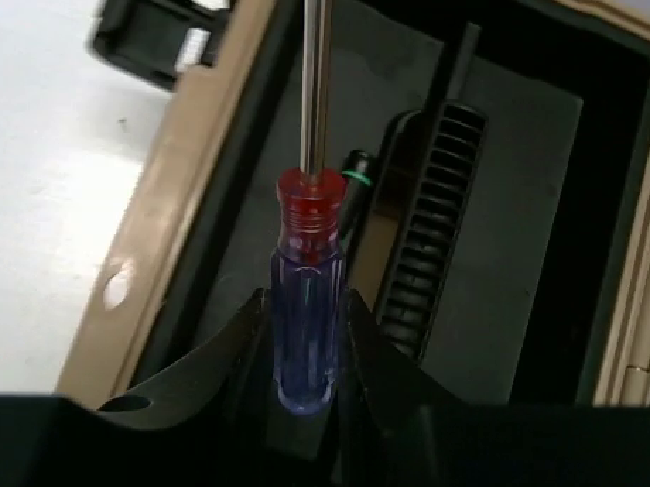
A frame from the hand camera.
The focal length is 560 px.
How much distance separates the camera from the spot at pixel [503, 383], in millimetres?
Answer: 300 mm
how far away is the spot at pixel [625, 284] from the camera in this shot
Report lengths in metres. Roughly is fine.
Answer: 0.27 m
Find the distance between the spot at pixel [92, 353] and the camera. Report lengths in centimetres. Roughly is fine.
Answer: 22 cm
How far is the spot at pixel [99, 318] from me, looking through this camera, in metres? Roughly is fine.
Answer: 0.22 m
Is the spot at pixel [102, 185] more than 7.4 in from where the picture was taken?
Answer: yes
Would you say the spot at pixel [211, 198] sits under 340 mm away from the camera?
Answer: yes
